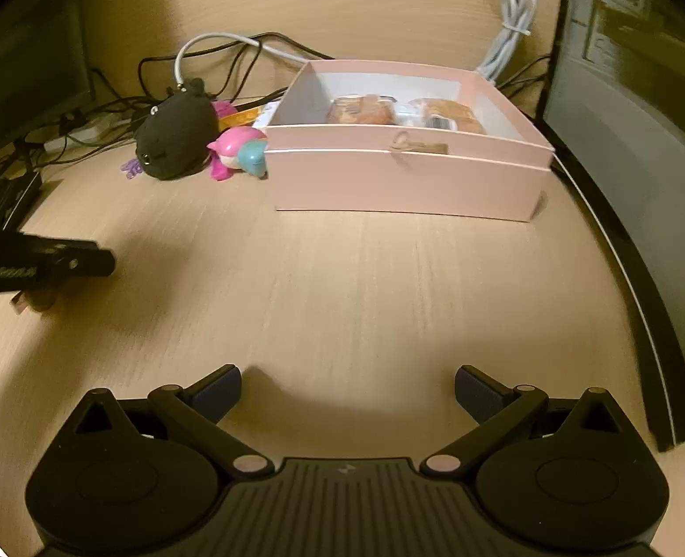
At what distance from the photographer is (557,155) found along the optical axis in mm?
271

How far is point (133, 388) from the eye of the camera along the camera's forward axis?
152mm

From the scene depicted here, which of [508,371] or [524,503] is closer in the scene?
[524,503]

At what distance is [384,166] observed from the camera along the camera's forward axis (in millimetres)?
209

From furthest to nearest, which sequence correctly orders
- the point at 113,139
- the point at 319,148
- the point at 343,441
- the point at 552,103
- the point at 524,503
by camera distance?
the point at 113,139 → the point at 552,103 → the point at 319,148 → the point at 343,441 → the point at 524,503

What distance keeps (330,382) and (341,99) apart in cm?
27.3

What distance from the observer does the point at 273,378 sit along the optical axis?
159 millimetres

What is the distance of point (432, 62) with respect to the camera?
0.35m

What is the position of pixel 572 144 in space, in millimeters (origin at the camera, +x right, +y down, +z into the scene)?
(223, -132, 244)

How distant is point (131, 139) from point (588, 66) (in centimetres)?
55.7

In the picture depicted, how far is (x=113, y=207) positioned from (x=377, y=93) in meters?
0.31

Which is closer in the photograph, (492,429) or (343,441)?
(492,429)

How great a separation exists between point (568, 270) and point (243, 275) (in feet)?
0.76

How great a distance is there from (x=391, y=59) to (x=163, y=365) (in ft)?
1.38

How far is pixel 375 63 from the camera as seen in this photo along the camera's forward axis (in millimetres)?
313

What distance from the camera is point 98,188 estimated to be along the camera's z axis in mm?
293

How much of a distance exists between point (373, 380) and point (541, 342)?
4.06 inches

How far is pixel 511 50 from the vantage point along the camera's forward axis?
28.1 centimetres

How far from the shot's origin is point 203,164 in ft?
0.97

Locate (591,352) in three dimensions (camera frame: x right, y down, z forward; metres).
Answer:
(0.156, 0.045, 0.160)

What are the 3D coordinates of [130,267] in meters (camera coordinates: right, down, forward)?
(-0.159, -0.009, 0.211)

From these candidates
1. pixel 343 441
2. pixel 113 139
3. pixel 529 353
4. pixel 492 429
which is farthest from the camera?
pixel 113 139

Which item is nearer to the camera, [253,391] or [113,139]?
[253,391]
